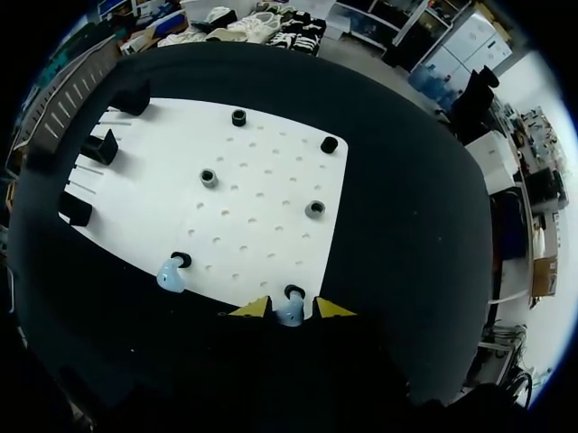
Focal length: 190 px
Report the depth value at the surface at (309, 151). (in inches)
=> 5.9 in
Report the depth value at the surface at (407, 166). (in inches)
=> 7.3 in
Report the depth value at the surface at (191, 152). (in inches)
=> 5.1 in
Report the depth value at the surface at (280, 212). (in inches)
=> 5.4 in
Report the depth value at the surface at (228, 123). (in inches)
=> 5.5 in
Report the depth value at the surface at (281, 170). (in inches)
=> 5.6 in
